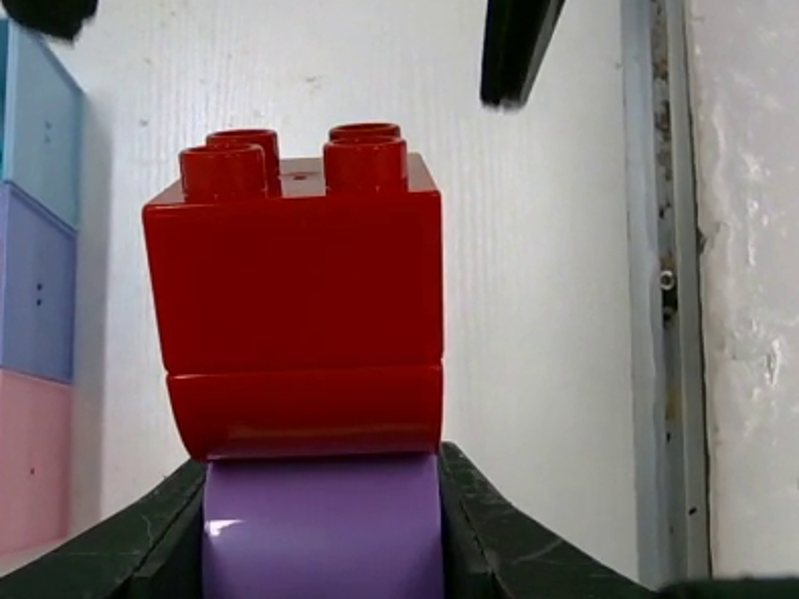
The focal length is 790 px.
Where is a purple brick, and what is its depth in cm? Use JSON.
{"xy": [320, 571], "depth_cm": 10.1}
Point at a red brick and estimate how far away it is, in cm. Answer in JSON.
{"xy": [298, 288], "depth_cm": 8.7}
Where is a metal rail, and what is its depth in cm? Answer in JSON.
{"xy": [662, 278], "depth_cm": 38.6}
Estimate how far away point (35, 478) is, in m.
0.336
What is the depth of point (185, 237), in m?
0.084
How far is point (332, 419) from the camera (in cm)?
9.6
